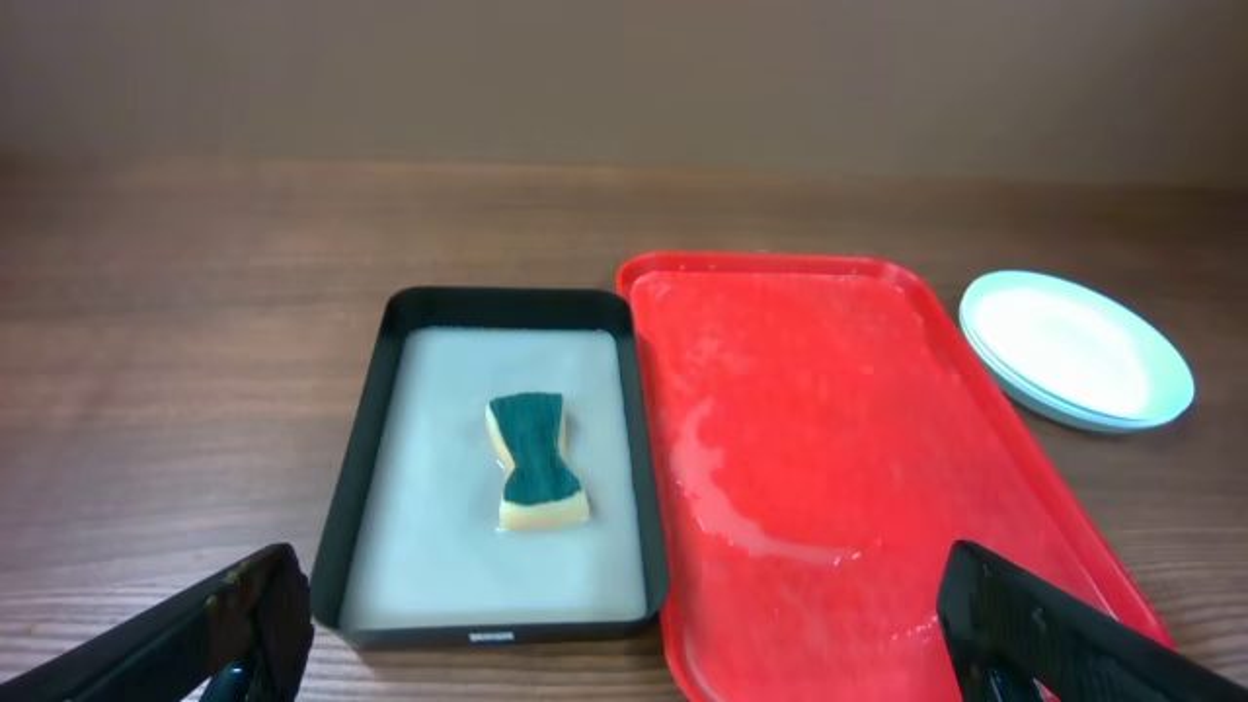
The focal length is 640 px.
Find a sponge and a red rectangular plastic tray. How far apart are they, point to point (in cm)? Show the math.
Sponge: at (543, 496), depth ≈ 38.7 cm
Red rectangular plastic tray: at (847, 451), depth ≈ 45.9 cm
Gap across the image ≈ 21.2 cm
Depth gap = 45.9 - 38.7 = 7.2 cm
Straight-line distance = sqrt(gap across the image^2 + depth gap^2) = sqrt(21.2^2 + 7.2^2) = 22.4 cm
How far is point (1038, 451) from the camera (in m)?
0.460
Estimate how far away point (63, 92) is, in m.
0.611
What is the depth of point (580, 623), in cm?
32.7
